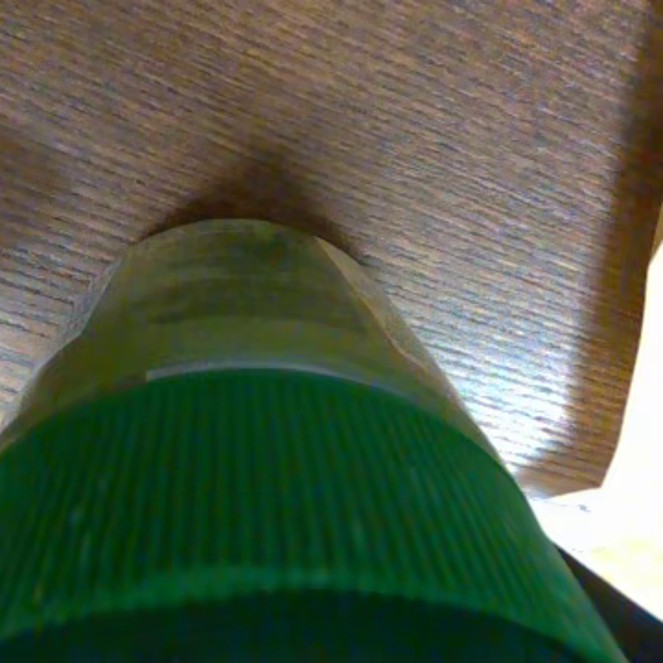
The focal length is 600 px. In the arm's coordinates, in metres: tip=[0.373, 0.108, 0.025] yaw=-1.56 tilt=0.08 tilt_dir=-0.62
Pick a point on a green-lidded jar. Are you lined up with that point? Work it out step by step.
Green-lidded jar: pixel (253, 374)
Going straight down, the gripper lands at: (256, 427)
Gap right in the image: about -0.003 m
Gap up in the image: about 0.040 m
Image right, in the arm's axes = (cos(yaw), sin(yaw)) = (cos(-1.56), sin(-1.56)) = (0.011, -1.000)
Image up, in the arm's axes = (-sin(yaw), cos(yaw)) = (1.000, 0.011)
Move = gap right * image right + gap up * image up = -0.003 * (0.011, -1.000) + 0.040 * (1.000, 0.011) = (0.040, 0.003) m
New position = tip + move = (0.373, 0.108) + (0.040, 0.003) = (0.413, 0.111) m
Length of the move = sqrt(0.040^2 + 0.003^2) = 0.040 m
Lined up (within 0.02 m)? 0.040 >= 0.02, so no
